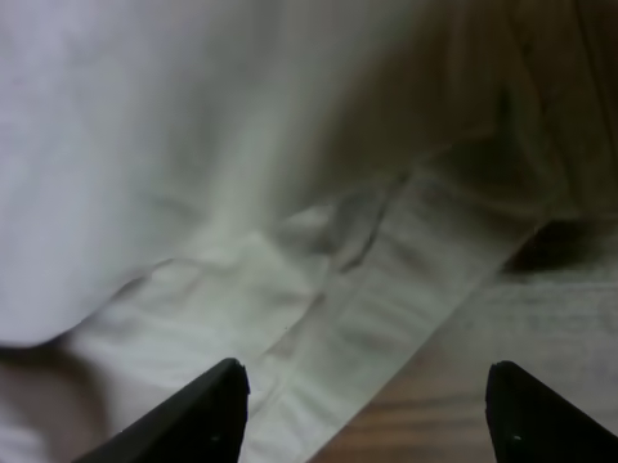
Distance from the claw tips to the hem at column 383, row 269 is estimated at 1.5 inches.
